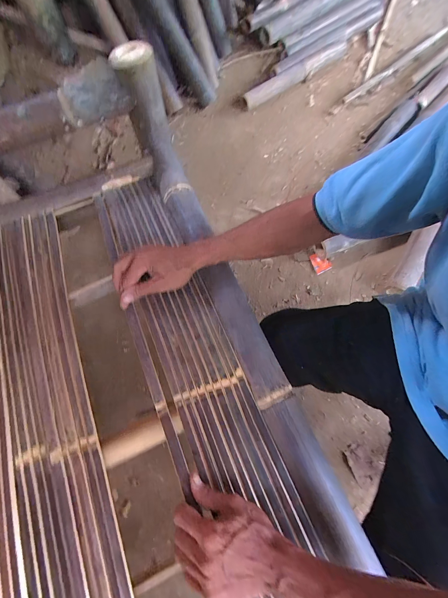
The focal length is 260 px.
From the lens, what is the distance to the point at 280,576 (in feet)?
0.939

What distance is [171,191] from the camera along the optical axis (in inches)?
21.10

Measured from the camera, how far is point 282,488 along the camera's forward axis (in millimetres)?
359

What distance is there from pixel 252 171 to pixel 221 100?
418mm

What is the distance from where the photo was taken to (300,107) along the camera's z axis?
1.139m

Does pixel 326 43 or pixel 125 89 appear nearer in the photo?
pixel 125 89

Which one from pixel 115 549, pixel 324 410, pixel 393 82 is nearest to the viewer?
pixel 115 549

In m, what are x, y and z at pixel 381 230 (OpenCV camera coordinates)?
(0.229, -0.100, 0.381)

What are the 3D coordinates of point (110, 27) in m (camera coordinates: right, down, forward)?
(-0.401, -0.957, 0.929)

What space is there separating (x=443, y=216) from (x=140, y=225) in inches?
18.66

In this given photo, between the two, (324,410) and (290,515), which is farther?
(324,410)

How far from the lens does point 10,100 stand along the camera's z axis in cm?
100.2

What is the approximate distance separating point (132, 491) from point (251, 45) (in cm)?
177.9

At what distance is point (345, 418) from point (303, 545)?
43.5 centimetres

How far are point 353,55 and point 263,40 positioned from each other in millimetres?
423

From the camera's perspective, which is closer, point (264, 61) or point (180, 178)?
point (180, 178)

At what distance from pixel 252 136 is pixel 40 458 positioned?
1.164 meters

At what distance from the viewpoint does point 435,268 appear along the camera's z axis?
1.138ft

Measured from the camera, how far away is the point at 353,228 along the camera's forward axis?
37.7cm

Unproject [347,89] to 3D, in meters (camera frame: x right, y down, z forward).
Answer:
(0.557, -0.940, 1.182)

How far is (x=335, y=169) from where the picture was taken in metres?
1.009

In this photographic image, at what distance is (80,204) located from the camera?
0.559 m

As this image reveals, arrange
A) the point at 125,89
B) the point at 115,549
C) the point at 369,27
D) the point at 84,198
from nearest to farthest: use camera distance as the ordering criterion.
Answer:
the point at 115,549
the point at 125,89
the point at 84,198
the point at 369,27
